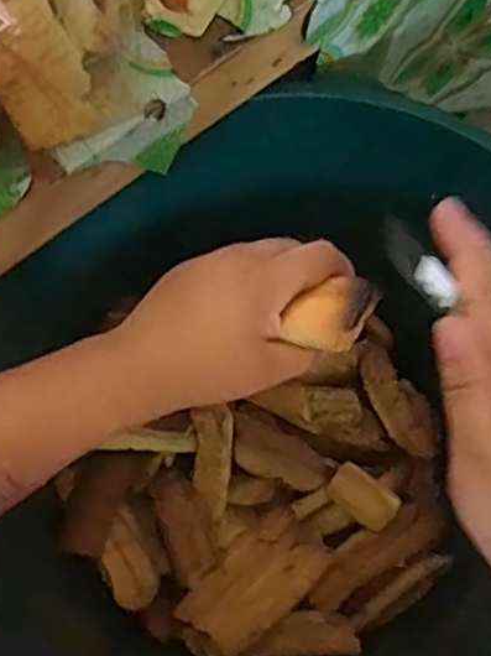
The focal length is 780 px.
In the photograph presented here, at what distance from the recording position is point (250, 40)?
1.490ft

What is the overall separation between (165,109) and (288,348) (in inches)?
6.82

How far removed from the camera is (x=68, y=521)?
26.07 inches

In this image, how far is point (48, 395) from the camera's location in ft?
1.117

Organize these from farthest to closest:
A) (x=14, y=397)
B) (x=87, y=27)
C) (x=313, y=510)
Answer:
(x=313, y=510)
(x=87, y=27)
(x=14, y=397)

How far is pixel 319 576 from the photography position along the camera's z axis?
2.357 feet

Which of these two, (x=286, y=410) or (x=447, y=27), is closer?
(x=447, y=27)

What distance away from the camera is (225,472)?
0.697m

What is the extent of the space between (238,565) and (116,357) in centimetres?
40.5

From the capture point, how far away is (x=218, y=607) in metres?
0.682

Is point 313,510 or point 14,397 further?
point 313,510

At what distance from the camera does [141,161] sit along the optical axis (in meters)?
0.468

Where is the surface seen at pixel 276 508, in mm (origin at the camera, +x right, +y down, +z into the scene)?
(28, 165, 730)

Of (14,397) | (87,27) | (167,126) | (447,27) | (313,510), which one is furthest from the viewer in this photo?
(313,510)

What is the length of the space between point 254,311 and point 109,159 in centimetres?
15.2

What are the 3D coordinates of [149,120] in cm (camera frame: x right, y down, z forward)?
(-5.6, -12.0, 44.4)

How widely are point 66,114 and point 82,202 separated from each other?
0.253ft

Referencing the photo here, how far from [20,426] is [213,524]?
0.403 meters

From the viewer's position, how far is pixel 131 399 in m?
0.345

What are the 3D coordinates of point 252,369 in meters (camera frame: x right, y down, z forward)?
(0.003, 0.019, 0.361)

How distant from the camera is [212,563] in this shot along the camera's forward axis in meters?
0.707

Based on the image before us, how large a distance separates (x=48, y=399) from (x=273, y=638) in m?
0.426

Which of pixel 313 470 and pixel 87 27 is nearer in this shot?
pixel 87 27
